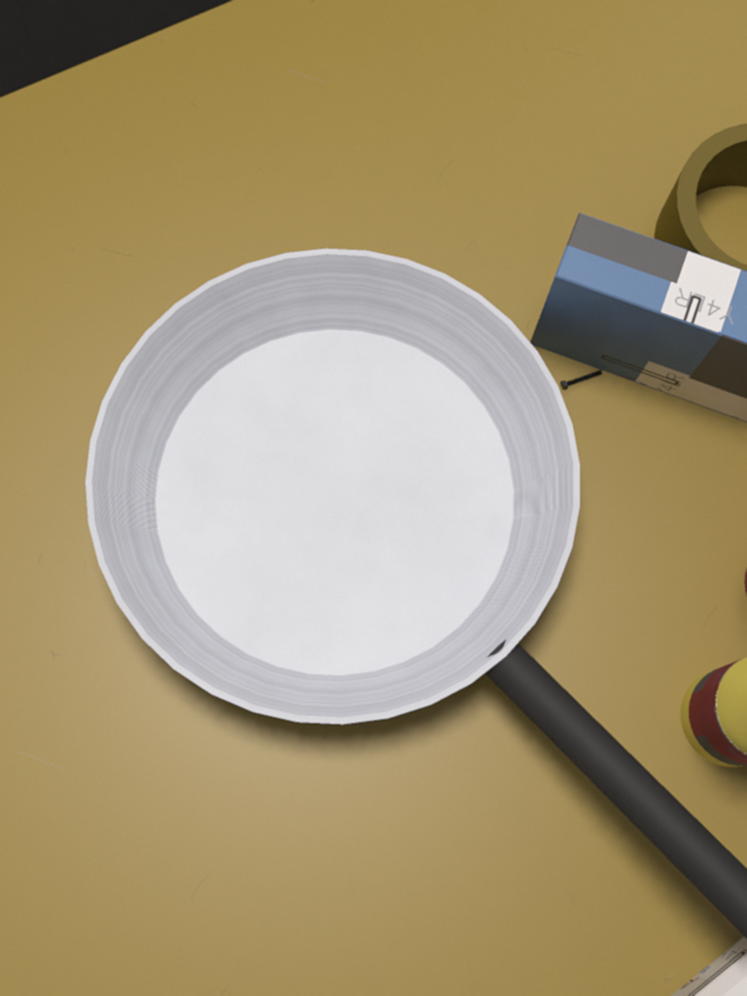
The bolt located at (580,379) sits 62.6 centimetres from the camera.
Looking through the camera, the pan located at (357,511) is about 60.4 centimetres away.
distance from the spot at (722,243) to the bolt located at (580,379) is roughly 11.8 centimetres
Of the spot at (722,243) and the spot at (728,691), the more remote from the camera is the spot at (722,243).
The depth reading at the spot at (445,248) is 64.8 centimetres.
